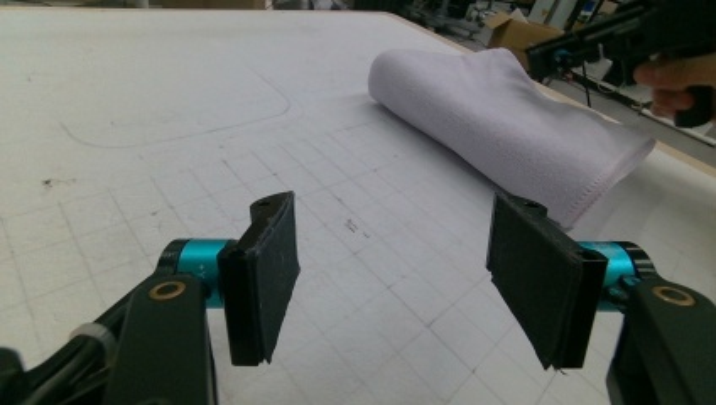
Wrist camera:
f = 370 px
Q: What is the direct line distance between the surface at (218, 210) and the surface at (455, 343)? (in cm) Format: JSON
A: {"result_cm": 12.8}
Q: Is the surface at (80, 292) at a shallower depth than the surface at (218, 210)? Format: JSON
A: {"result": true}
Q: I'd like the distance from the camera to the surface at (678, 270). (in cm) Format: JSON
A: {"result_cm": 23.2}
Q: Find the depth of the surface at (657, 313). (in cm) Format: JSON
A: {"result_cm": 5.9}
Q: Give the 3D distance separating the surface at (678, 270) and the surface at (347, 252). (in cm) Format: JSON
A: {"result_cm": 21.6}
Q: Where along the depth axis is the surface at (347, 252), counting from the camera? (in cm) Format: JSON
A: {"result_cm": 18.2}
